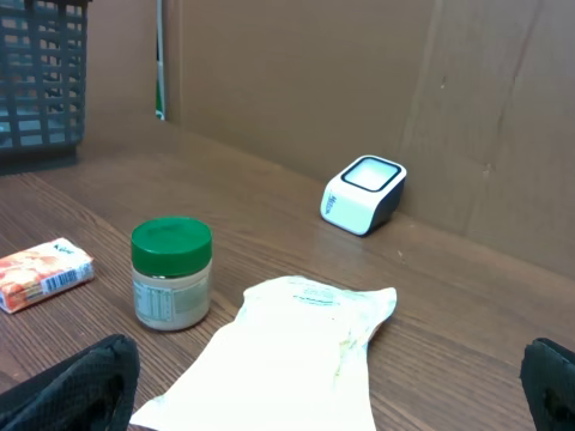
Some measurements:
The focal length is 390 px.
> Horizontally in the camera view, the space between the white pouch seen at (277, 376) and the orange Kleenex tissue pack seen at (48, 268) lies on which side of the white pouch seen at (277, 376), left or right?
left
> Once the picture is given a quarter turn to the right, is the green lid seen at (170, 238) positioned lower or higher than the white pouch seen at (277, 376)?
higher
> If you rotated the image a full 360 degrees, which side of the orange Kleenex tissue pack seen at (48, 268) would the green lid seen at (170, 238) be on, right or left?
right
